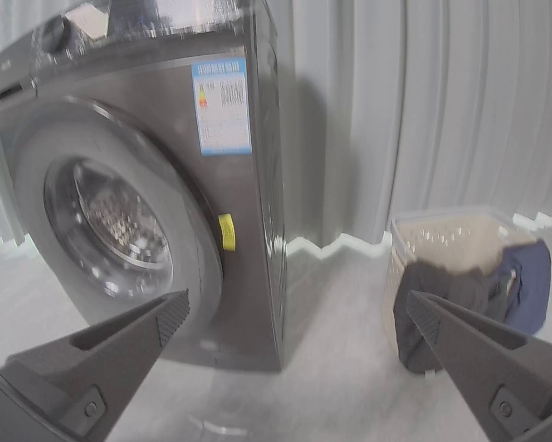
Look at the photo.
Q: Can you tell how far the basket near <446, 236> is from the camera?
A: 62.4 cm.
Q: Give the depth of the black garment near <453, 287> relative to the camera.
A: 37.0 cm.
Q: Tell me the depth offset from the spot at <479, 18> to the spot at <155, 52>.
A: -24.5 cm.
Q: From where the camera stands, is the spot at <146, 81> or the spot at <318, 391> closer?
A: The spot at <146, 81>.
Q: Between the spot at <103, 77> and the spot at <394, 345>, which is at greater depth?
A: The spot at <394, 345>.
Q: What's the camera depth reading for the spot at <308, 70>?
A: 66.8 cm.
